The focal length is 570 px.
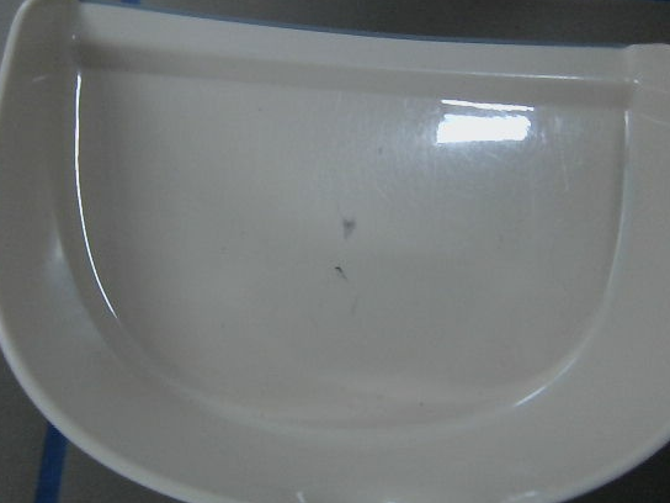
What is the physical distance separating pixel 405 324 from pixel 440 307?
1.6cm

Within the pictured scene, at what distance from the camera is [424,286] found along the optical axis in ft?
0.79

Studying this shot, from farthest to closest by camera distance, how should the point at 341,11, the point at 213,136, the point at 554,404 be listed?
the point at 341,11 → the point at 213,136 → the point at 554,404

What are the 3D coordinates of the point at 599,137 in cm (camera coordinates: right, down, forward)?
(12.0, -5.2, 26.0)

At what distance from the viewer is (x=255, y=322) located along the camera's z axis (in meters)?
0.23

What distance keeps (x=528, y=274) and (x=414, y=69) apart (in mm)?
107

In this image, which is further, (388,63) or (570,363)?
(388,63)

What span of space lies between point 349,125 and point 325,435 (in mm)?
134

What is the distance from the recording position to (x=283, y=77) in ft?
0.87

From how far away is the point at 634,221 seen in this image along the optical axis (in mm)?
249

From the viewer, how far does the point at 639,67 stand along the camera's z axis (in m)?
0.27

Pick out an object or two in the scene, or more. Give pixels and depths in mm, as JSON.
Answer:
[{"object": "pan", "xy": [350, 263], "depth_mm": 242}]

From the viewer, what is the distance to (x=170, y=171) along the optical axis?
0.25 m

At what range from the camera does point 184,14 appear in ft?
0.94

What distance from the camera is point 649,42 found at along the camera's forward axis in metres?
0.30

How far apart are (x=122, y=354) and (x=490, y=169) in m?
0.17

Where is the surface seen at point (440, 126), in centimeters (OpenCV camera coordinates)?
(4.8, -5.7, 26.0)

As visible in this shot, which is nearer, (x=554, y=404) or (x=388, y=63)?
(x=554, y=404)
